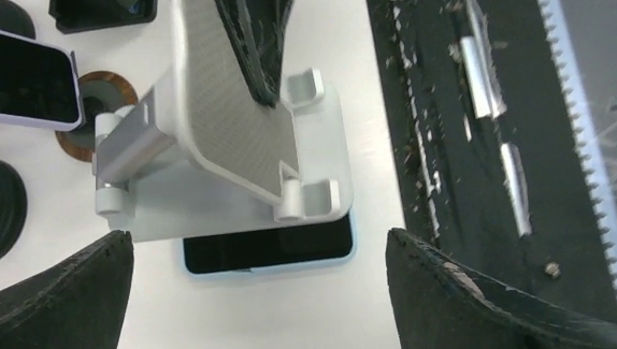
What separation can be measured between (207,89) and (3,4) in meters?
0.50

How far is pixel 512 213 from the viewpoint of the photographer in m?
0.37

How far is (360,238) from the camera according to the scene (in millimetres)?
384

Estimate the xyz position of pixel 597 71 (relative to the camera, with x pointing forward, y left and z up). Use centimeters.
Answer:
(37.9, -22.0, 7.9)

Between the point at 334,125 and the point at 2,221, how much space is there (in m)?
0.39

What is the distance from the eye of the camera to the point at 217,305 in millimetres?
390

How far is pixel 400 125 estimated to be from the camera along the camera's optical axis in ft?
1.31

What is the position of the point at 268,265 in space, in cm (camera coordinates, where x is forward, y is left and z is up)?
(37.9, 3.4, -7.5)

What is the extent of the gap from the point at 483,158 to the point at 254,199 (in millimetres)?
242

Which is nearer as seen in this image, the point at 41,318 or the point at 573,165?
the point at 41,318

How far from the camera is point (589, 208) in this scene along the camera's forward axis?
36.0 cm

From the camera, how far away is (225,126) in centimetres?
13.2

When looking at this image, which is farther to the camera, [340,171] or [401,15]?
[401,15]

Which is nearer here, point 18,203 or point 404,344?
point 404,344

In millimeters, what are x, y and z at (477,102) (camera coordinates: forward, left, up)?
(390, -135, 58)

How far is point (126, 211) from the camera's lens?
19.5 centimetres

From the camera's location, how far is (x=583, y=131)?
0.37 metres

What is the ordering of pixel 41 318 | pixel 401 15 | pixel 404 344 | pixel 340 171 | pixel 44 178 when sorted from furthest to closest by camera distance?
pixel 44 178
pixel 401 15
pixel 340 171
pixel 404 344
pixel 41 318

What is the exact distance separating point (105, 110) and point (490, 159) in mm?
345

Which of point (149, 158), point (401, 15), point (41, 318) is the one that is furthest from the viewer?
point (401, 15)

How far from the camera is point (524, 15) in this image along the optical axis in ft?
1.30

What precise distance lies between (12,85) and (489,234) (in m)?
0.38

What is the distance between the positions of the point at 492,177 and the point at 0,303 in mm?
355
